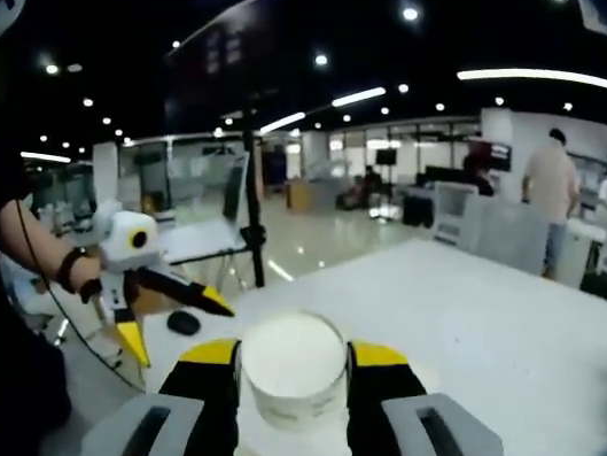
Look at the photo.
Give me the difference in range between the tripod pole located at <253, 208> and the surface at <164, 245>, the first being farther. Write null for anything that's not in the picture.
112 mm.
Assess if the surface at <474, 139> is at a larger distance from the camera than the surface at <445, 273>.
Yes.
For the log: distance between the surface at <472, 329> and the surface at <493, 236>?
603 mm.
